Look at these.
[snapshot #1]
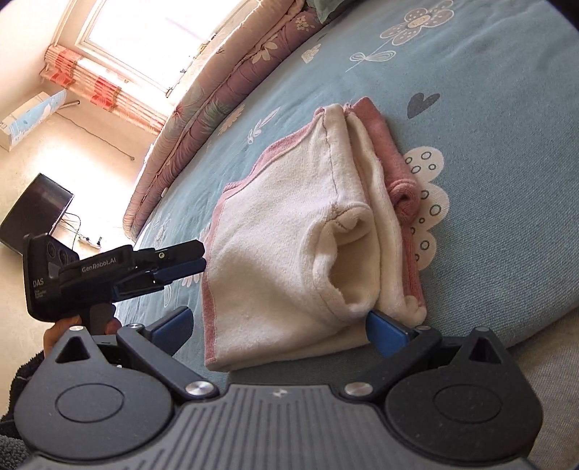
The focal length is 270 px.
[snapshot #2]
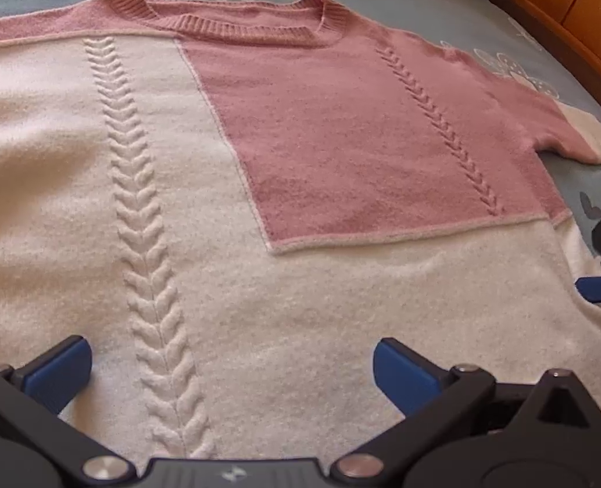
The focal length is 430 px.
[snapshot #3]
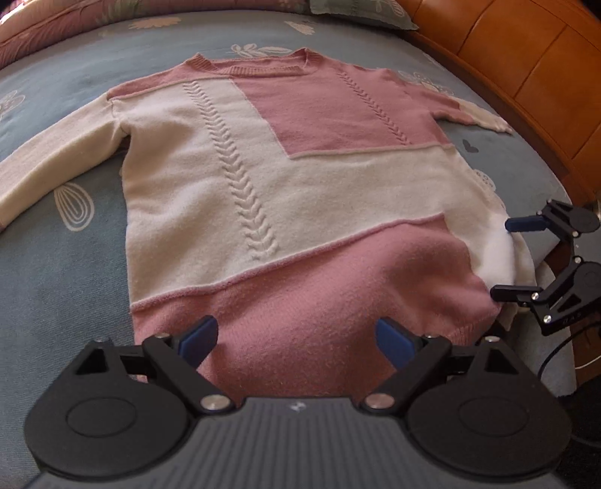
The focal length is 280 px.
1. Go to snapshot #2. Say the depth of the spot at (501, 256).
Depth: 254 millimetres.
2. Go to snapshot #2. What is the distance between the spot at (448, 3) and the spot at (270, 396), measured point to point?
It comes to 763 millimetres.
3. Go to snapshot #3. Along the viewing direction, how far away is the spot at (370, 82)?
It's about 404 millimetres away.
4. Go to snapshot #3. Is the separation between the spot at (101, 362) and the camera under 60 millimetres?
nope
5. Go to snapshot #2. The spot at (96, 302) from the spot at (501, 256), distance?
Roughly 231 millimetres.
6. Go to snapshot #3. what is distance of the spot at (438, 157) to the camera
328 millimetres or so.
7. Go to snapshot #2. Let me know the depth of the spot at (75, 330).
The depth is 143 millimetres.
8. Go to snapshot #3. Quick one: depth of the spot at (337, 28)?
Roughly 644 millimetres from the viewpoint.
